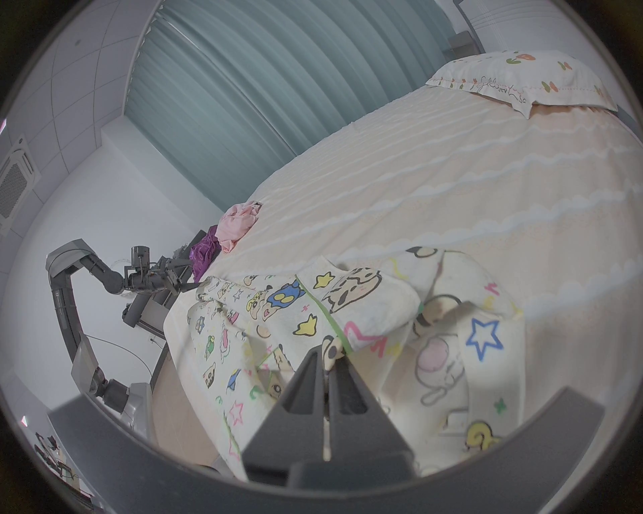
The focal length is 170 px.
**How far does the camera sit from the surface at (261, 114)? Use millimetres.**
About 1223 mm

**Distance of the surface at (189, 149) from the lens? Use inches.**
About 63.5 in

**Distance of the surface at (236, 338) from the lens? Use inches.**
About 7.9 in

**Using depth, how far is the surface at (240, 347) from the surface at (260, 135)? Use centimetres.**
About 180.1 cm

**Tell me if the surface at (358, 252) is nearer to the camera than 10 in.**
Yes

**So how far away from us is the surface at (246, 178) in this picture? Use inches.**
About 72.1 in

